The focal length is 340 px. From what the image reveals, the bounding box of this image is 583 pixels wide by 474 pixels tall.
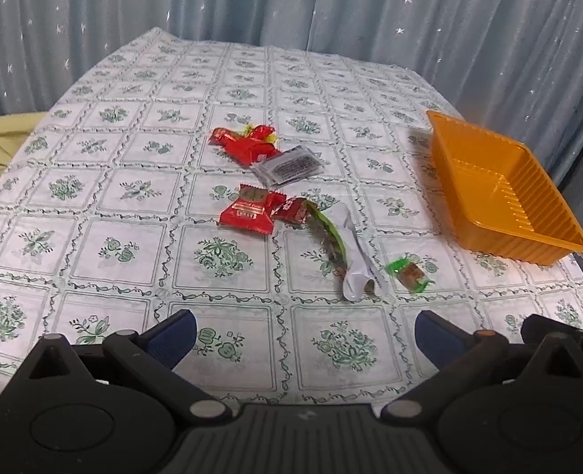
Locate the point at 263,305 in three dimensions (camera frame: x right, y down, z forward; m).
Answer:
(-0.023, 0.057, 0.277)

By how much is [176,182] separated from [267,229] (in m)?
0.134

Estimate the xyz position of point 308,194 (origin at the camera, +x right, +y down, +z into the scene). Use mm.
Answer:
(20, -49, 387)

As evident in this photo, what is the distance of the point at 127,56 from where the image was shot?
2.022 ft

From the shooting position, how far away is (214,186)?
14.59 inches

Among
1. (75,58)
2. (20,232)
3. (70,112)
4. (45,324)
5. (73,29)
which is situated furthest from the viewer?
(75,58)

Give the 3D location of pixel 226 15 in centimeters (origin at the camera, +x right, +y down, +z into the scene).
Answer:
(-18.8, -61.7, 78.3)

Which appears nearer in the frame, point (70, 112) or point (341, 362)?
point (341, 362)

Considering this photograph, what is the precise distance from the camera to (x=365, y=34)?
83.7cm

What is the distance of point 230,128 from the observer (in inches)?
18.17

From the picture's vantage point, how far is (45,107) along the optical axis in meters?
0.858

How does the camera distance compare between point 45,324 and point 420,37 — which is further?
point 420,37

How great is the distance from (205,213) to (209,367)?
0.536 feet

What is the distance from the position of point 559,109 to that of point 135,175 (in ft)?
4.803

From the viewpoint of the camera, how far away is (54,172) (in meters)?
0.344

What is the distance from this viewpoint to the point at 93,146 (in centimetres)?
39.2

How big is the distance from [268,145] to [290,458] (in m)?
0.391

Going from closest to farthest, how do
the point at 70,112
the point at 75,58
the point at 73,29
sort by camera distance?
the point at 70,112, the point at 73,29, the point at 75,58

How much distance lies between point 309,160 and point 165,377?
358 millimetres

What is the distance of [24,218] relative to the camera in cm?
28.6

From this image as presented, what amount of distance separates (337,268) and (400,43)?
81.6 centimetres

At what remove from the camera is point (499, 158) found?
1.627 ft

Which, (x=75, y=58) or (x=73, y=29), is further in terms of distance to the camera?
(x=75, y=58)
